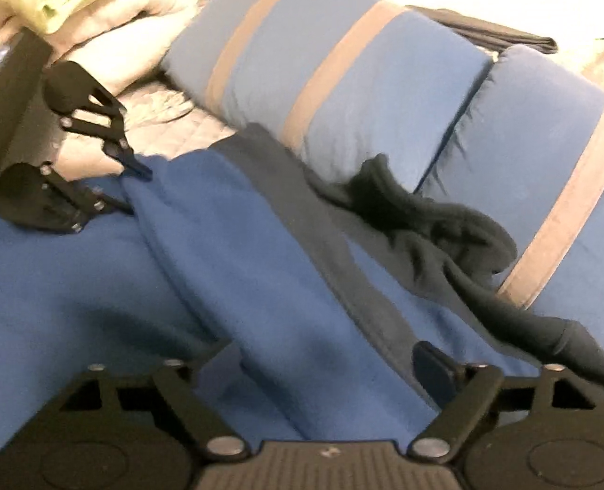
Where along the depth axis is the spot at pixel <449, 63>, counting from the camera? 418 mm
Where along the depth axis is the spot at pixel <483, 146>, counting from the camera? 388 mm
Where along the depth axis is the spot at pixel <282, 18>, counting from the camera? 524 mm
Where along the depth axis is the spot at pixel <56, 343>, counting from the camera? 173 mm
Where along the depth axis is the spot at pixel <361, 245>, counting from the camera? 380 mm
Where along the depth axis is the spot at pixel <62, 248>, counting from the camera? 233 mm
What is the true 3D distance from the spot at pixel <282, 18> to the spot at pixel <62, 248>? 514 mm
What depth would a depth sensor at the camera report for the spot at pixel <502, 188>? 370 mm
